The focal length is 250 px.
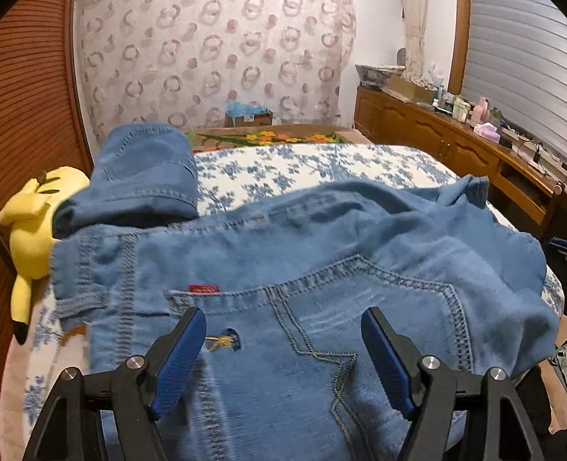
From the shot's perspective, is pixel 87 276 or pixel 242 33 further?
pixel 242 33

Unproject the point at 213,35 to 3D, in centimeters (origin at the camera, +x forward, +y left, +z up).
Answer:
(145.6, 52.2, 148.4)

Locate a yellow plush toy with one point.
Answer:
(33, 226)

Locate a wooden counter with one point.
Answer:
(454, 144)

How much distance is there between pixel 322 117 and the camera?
206.3cm

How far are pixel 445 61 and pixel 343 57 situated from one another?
858 mm

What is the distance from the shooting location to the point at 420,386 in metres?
0.060

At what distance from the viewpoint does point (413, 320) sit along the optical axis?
0.133m

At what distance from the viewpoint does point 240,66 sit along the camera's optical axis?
1.678 m

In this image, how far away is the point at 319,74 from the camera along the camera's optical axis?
183.3 centimetres

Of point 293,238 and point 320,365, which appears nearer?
point 320,365

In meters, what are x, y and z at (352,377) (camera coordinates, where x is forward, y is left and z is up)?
(0.117, -0.038, -0.078)

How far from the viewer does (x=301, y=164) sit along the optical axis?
1.259 ft

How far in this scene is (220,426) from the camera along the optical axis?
0.301 feet

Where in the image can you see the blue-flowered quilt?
(314, 164)

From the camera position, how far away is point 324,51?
1.707 m

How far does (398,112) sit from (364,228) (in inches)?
71.71

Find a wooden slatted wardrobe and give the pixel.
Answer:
(13, 107)

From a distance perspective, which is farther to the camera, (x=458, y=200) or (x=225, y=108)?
(x=225, y=108)

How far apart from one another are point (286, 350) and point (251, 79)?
2.084m

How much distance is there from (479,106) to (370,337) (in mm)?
1838
